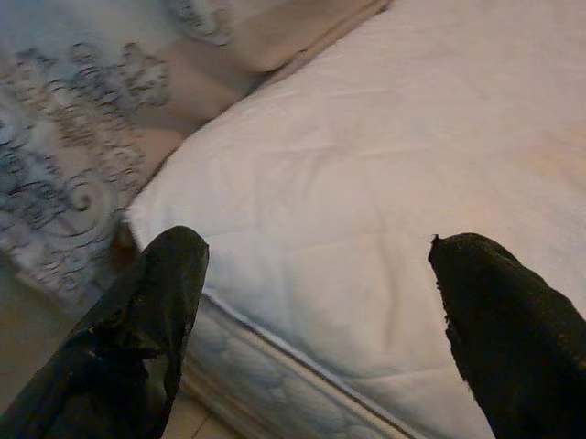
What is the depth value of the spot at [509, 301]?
7.2 centimetres
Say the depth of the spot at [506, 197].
37.0 centimetres
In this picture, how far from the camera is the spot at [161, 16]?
38.1 centimetres
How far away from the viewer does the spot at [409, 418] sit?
30.1 centimetres
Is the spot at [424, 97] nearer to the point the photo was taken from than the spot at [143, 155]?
nope
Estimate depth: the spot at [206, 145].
44.1 centimetres
